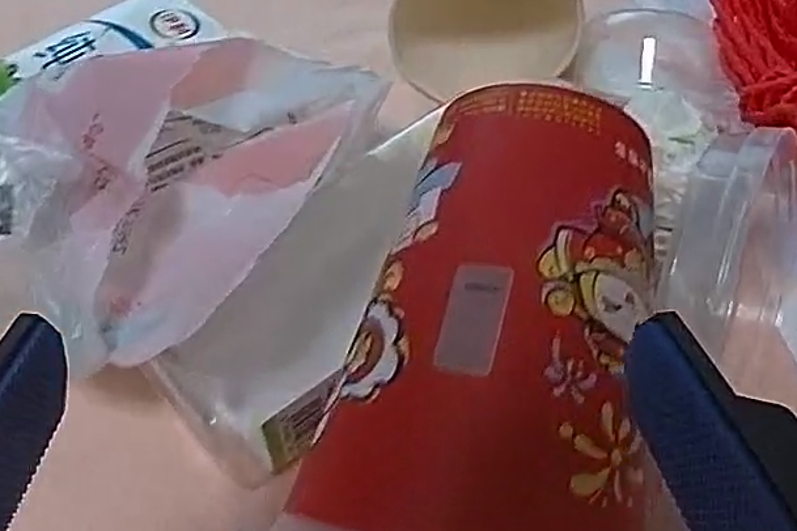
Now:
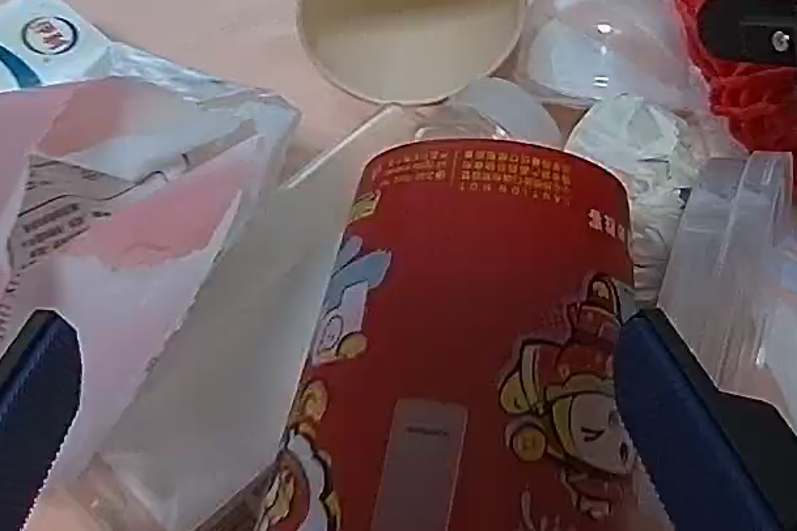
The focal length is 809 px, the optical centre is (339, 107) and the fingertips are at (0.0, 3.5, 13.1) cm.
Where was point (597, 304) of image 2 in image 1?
[619, 209]
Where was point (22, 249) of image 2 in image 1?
[148, 181]
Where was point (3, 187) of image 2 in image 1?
[143, 121]
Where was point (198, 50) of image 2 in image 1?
[304, 46]
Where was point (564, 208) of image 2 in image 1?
[596, 136]
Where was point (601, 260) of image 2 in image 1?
[623, 180]
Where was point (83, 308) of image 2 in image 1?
[197, 225]
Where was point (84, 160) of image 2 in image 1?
[208, 113]
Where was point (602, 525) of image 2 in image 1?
[618, 381]
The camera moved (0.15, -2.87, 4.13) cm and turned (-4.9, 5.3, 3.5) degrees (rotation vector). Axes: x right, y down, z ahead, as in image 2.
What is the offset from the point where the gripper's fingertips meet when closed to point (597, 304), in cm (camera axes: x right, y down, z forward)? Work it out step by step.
Same point in image 1: (619, 209)
Lens distortion: noticeable, but triangulation still works here
Without the rotation = (619, 209) rotated by (4.9, -5.3, -3.5) degrees = (540, 123)
Shift in y = 123 − 304 = -181 px
Pixels from centre = 123 − 107 = 16 px
Depth = (focal length × move down − pixels from centre × move ahead) ÷ shift = (809 × (-2.87) − 16 × 4.13) ÷ (-181) = (-2321.83 − 66.08) ÷ (-181) = -2387.91 ÷ (-181) = 13.2 cm
Right of the camera ≈ 4.5 cm
Down from the camera ≈ 3.4 cm
From the fingertips = (right, down, depth) − fingertips = (4.5, 3.4, 13.2) − (0.0, 3.5, 13.1) = (4.5, -0.1, 0.1) cm
If I closed now, would that point be between the fingertips? maybe
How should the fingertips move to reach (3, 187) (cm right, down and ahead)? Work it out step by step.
Same point in image 1: (143, 121)
Lens distortion: noticeable, but triangulation still works here
Without the rotation = (143, 121) rotated by (4.9, -5.3, -3.5) degrees = (60, 66)
Shift in y = 66 − 187 = -121 px
Pixels from centre = 66 − 107 = -41 px
Depth = (focal length × move down − pixels from centre × move ahead) ÷ shift = (809 × (-2.87) − (-41) × 4.13) ÷ (-121) = (-2321.83 − (-169.33)) ÷ (-121) = -2152.5 ÷ (-121) = 17.8 cm
Right of the camera ≈ -7.9 cm
Down from the camera ≈ 1.9 cm
From the fingertips = (right, down, depth) − fingertips = (-7.9, 1.9, 17.8) − (0.0, 3.5, 13.1) = (-7.9, -1.6, 4.7) cm
If I closed now, would that point be between the fingertips? no
